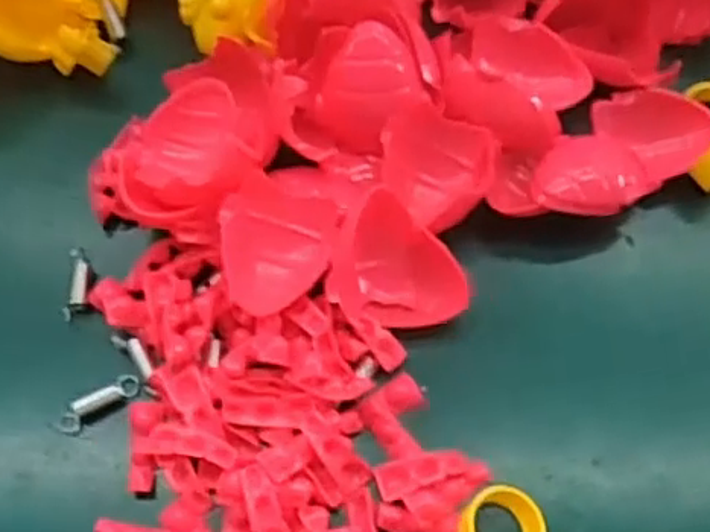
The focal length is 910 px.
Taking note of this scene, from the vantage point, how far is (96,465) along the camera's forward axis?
297 mm

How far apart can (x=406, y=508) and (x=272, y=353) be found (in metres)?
0.065

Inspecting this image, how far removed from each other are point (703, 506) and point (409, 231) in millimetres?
133

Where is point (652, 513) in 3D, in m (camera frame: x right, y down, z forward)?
(0.098, 0.081, 0.293)

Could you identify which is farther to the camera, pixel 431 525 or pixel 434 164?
pixel 434 164

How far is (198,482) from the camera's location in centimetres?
28.9

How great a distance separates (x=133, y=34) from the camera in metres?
0.370

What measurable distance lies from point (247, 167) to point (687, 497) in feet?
0.593

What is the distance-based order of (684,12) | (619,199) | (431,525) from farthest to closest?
(684,12) → (619,199) → (431,525)

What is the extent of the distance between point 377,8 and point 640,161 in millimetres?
112

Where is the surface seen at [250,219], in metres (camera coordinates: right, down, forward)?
(-0.034, -0.015, 0.300)

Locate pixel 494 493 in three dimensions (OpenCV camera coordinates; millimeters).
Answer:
(44, 71, 281)

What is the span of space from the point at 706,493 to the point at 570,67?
0.160 meters

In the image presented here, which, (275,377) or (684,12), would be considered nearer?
(275,377)

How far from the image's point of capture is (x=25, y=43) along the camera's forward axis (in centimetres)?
34.8

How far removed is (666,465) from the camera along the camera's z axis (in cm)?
29.7

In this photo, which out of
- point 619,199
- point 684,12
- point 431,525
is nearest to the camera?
point 431,525

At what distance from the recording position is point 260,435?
29.2 centimetres

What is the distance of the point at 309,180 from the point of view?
0.322m

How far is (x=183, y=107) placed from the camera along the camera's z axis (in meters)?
0.327

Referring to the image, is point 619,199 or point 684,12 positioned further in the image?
point 684,12

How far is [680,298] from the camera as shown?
13.03 inches

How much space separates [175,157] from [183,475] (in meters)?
0.110
